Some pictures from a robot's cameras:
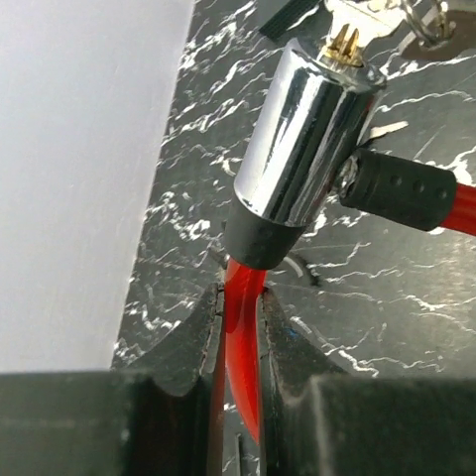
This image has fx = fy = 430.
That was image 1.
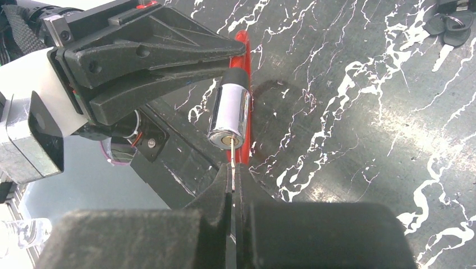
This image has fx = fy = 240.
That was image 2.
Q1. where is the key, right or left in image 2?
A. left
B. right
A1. B. right

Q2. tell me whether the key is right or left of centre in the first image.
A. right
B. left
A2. A. right

